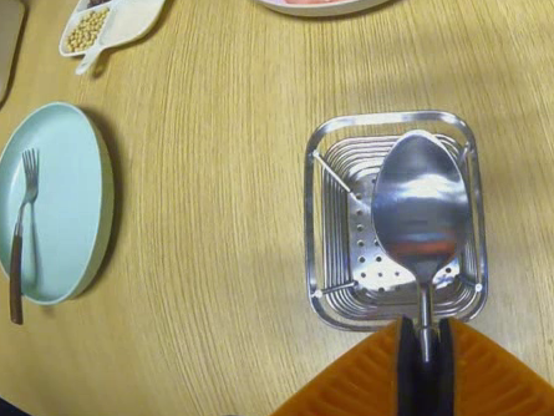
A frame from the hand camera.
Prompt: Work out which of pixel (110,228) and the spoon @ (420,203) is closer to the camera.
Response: spoon @ (420,203)

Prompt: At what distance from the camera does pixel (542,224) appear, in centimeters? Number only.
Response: 22.6

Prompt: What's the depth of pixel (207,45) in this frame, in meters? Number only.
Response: 0.351

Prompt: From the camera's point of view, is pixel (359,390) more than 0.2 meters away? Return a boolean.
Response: false

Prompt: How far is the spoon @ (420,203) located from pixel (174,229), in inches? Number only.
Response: 9.0

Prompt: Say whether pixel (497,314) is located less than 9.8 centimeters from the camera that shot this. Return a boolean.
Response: false

